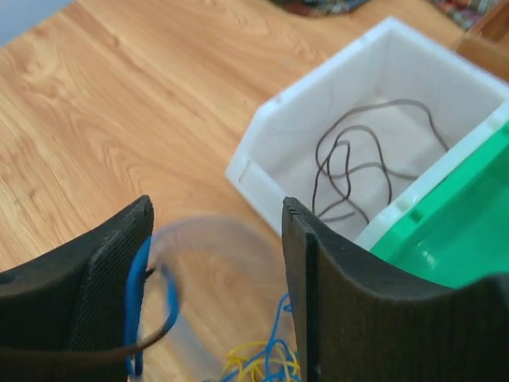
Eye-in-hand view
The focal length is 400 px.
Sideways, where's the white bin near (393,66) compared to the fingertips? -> right 0.139 m
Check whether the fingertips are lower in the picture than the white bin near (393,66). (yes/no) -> yes
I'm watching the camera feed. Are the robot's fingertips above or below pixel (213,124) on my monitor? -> below
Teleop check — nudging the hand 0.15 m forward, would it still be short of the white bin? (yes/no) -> yes
